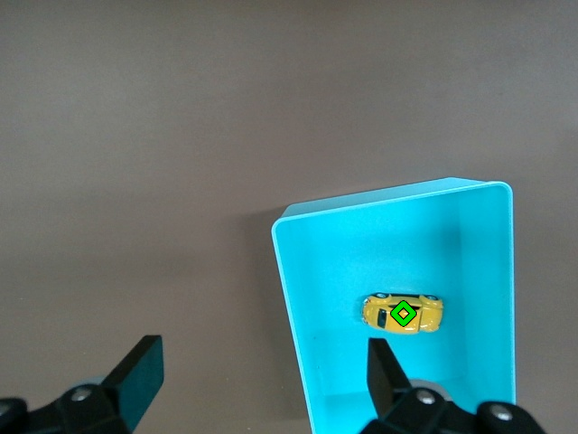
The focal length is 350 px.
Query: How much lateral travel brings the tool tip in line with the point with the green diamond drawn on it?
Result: From here, 158 mm right.
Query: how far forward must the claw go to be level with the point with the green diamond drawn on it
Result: 275 mm from the fingertips.
